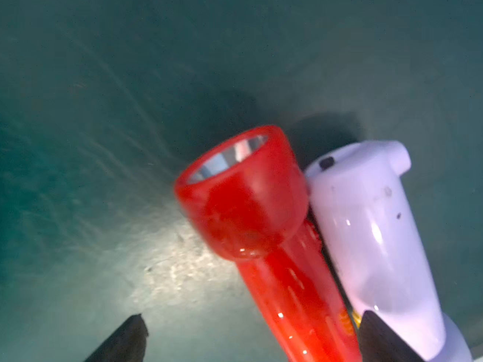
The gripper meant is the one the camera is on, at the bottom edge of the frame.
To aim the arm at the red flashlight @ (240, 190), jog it 0.1 in left and 2.1 in up.
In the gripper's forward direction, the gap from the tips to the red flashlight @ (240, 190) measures 0.3 in.
